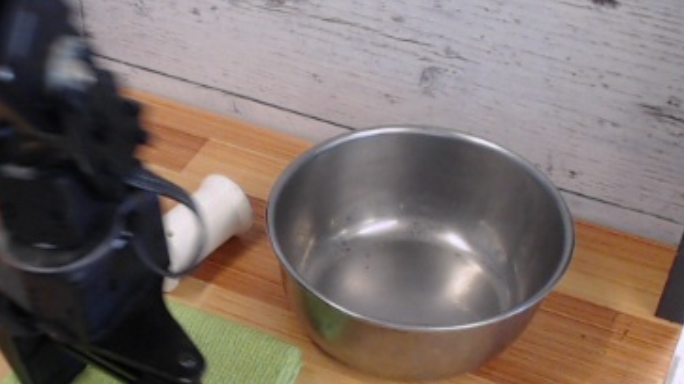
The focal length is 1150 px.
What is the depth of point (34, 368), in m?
0.435
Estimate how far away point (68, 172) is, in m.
0.332
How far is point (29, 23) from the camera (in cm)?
27.6
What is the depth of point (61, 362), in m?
0.449
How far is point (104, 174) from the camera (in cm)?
33.7
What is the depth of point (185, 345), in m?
0.383
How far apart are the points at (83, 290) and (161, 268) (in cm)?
4.3
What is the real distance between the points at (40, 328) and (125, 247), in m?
0.060
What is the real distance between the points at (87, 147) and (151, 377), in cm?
9.7
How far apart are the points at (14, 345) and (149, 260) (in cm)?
6.4
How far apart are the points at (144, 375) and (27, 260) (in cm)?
6.4
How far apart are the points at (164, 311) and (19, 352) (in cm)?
6.5
